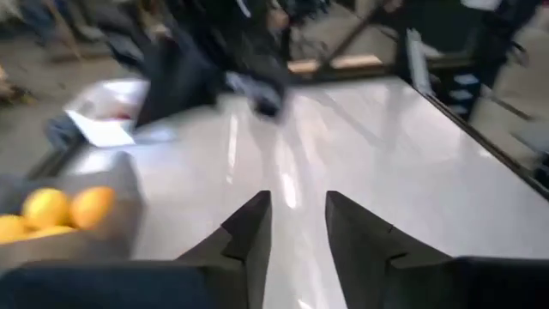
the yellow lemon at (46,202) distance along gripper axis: 0.209 metres
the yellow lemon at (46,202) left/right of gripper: left
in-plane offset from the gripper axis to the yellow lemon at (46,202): 0.302 metres to the left and 0.118 metres down
